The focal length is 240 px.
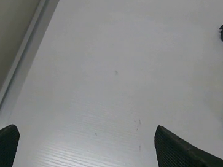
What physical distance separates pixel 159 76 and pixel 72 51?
0.538 feet

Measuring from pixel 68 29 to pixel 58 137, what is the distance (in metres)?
0.211

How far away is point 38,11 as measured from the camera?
510 mm

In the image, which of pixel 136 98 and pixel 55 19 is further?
pixel 55 19

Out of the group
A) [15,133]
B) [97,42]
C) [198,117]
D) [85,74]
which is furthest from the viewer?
[97,42]

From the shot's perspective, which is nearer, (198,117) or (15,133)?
(15,133)

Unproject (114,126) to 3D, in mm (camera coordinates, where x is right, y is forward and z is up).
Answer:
(5, 389, -69)

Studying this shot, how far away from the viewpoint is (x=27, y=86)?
0.418 metres

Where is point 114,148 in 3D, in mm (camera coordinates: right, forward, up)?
(5, 373, -103)

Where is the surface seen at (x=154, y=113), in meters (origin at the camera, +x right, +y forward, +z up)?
(0.070, 0.398, -0.049)

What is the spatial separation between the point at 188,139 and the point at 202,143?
0.021 meters

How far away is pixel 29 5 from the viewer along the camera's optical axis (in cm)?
51.9

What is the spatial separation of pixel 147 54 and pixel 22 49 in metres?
0.240

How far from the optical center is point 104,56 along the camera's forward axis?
0.444m

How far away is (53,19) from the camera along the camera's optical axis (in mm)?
480

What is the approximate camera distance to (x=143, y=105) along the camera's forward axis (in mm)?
404

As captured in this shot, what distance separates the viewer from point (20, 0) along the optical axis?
0.485 metres

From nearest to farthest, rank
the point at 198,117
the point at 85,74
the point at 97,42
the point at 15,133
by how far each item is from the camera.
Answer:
the point at 15,133 < the point at 198,117 < the point at 85,74 < the point at 97,42

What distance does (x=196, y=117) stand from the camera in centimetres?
39.6

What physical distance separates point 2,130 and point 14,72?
34.2 centimetres

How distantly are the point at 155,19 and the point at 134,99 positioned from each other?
171mm

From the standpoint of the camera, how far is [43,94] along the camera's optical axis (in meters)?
0.412
